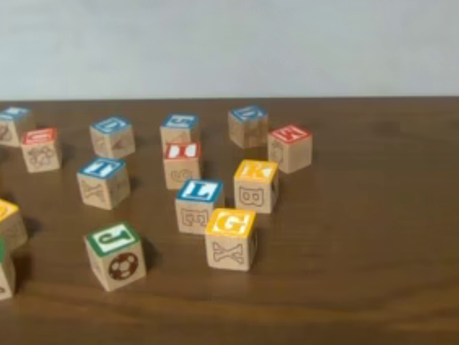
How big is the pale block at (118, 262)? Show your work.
Real size ≈ 3.9 cm
Edges: (106, 229), (127, 284)
Size in pixels = √((127 - 106)² + (284 - 229)²) = 59 px
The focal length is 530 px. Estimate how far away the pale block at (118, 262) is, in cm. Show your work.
Depth = focal length · real size / size in pixels = 530 · 3.9 / 59 = 35.0 cm
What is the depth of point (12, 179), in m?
0.48
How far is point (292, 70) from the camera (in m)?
0.60
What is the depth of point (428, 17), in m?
0.56
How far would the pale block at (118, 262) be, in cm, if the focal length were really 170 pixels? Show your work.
Depth = focal length · real size / size in pixels = 170 · 3.9 / 59 = 11.2 cm
